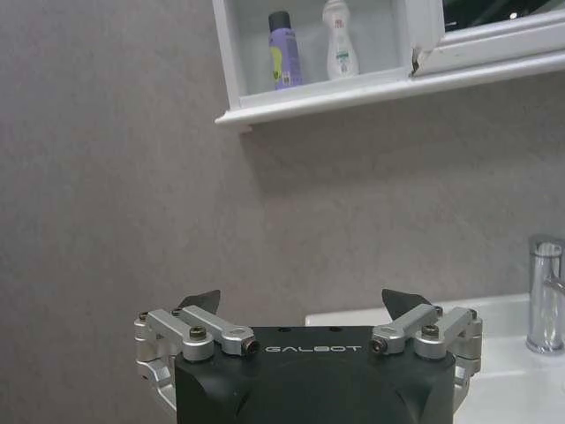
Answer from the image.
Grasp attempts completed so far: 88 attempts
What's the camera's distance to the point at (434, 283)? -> Roughly 22.3 centimeters.
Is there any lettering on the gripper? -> Yes, there is.
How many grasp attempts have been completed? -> 88 attempts
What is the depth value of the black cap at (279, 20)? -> I'd say 18.8 centimeters.
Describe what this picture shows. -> A robot gripper is in front of a plain grey wall, with a white cabinet holding two bottles above and a white sink with a metal faucet at the lower right.
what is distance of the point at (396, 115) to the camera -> The depth is 21.1 centimeters.
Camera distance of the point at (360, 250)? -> Roughly 22.6 centimeters from the viewpoint.
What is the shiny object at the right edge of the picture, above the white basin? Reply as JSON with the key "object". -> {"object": "faucet"}
